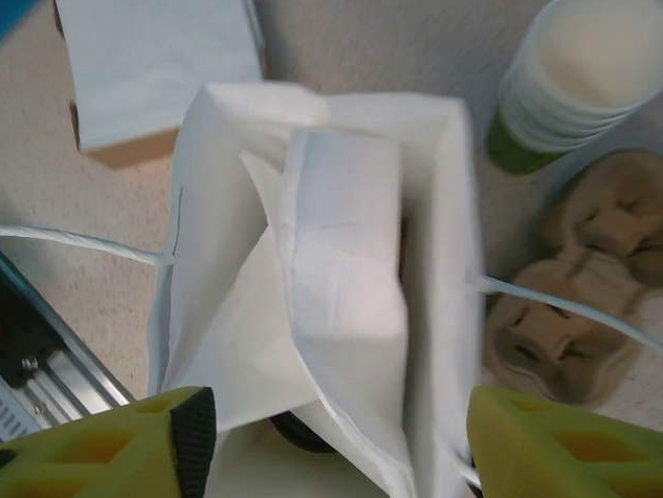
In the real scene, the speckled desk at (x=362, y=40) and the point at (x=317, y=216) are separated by 0.358 m, point to point.
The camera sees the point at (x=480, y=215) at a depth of 0.418 m.
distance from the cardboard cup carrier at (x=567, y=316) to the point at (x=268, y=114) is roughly 0.304 m
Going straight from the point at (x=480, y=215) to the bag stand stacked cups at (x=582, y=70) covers 0.158 m.
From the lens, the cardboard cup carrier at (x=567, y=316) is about 0.347 m away.
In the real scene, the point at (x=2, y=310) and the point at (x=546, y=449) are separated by 0.554 m, point to point.
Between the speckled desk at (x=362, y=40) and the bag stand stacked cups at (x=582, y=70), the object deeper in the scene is the speckled desk.
